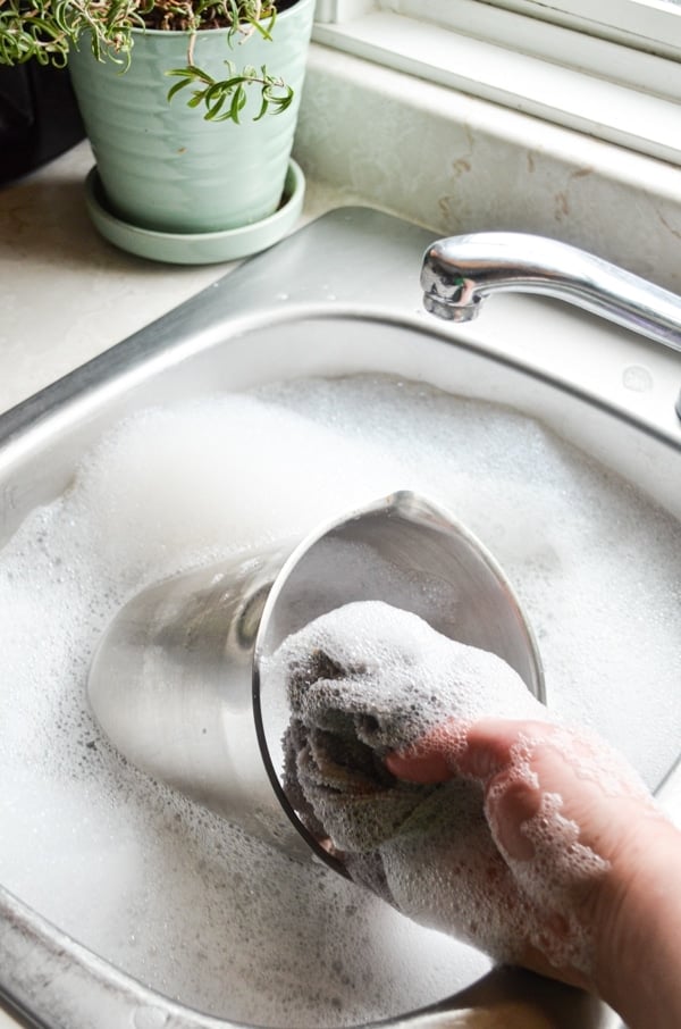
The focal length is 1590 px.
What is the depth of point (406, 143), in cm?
97.7
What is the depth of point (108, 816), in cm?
75.3
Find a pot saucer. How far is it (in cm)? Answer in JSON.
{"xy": [196, 242], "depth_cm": 92.6}
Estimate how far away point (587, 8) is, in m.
0.965
